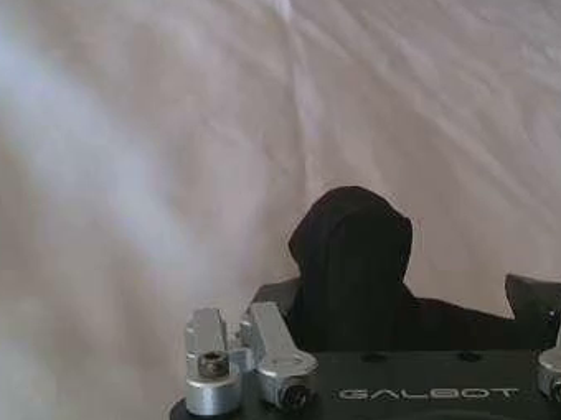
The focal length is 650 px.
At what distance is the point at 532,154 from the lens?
1.511 feet

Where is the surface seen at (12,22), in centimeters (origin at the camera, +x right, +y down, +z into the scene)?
(-11.4, -8.2, 29.1)

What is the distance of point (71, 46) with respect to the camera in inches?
11.55

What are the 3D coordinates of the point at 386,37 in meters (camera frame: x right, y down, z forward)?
(0.084, -0.138, 0.501)

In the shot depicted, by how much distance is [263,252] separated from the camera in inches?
9.47

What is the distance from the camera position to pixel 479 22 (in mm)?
695

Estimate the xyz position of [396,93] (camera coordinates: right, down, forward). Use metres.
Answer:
(0.078, -0.078, 0.424)

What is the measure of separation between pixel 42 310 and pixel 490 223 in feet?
0.792

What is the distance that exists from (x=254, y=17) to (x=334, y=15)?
93 millimetres

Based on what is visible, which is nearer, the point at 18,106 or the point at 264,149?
the point at 18,106

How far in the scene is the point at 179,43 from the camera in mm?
330

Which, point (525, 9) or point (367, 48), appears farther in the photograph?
point (525, 9)

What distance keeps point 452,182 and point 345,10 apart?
196 mm

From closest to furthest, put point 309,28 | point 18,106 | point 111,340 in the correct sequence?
point 111,340 < point 18,106 < point 309,28

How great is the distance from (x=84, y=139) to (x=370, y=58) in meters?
0.252

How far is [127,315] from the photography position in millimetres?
203

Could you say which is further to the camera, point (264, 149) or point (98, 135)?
point (264, 149)

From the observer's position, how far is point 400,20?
555 mm

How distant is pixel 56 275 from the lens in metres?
0.205

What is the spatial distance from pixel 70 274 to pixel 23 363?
0.035 meters

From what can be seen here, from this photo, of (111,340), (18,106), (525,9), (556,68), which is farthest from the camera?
(525,9)

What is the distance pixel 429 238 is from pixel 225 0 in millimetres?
203

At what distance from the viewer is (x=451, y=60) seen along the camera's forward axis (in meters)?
0.538
